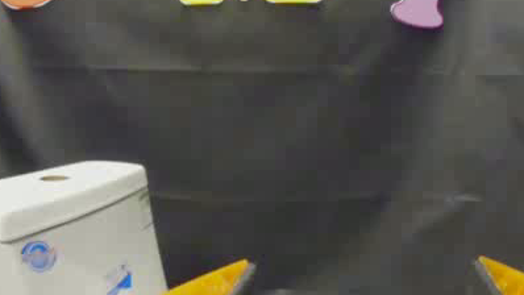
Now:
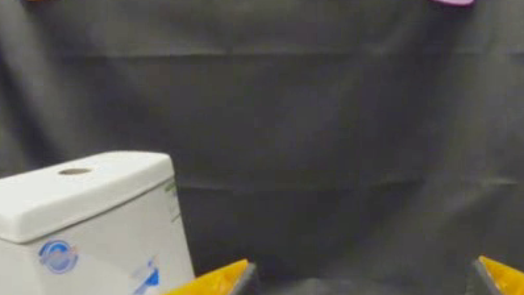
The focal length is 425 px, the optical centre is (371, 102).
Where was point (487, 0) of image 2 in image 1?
[455, 23]
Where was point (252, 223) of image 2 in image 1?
[220, 233]
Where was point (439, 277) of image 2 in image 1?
[402, 288]
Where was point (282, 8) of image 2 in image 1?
[256, 27]
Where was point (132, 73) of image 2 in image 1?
[110, 85]
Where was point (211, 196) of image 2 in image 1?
[181, 207]
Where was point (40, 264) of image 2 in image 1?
[22, 263]
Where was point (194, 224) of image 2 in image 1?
[165, 233]
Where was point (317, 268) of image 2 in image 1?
[286, 278]
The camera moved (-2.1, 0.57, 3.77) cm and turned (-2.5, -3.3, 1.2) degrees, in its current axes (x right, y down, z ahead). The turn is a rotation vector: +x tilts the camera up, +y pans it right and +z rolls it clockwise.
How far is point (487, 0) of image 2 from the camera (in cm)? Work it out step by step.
Same point in image 1: (455, 23)
Lens distortion: too large to triangulate
Depth by eye ≈ 107.5 cm
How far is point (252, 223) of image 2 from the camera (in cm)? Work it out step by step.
Same point in image 1: (220, 233)
Lens distortion: too large to triangulate
Depth by eye ≈ 114.1 cm
